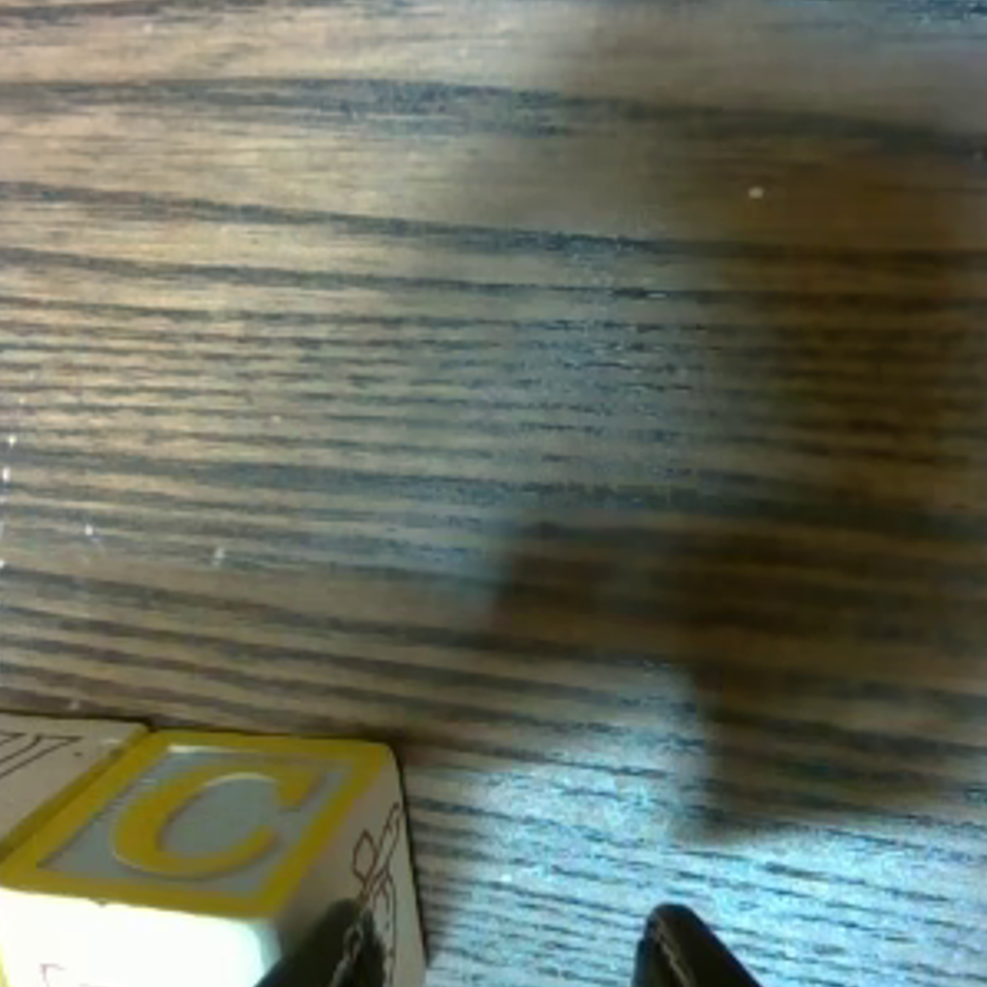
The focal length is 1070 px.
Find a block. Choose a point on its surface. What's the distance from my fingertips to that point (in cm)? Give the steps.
Where the fingertips would meet: at (499, 963), depth ≈ 9.5 cm
Block: at (229, 833), depth ≈ 10.1 cm
Ahead = object depth - fingertip depth = 10.1 - 9.5 = 0.6 cm
Right of the fingertips ≈ -2.6 cm
Down from the fingertips ≈ -1.0 cm
Straight-line distance = √(ahead² + right² + down²) = √(0.6² + (-2.6)² + (-1.0)²) = 2.8 cm
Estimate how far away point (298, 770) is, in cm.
11.0
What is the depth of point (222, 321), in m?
0.102
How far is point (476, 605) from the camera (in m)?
0.105
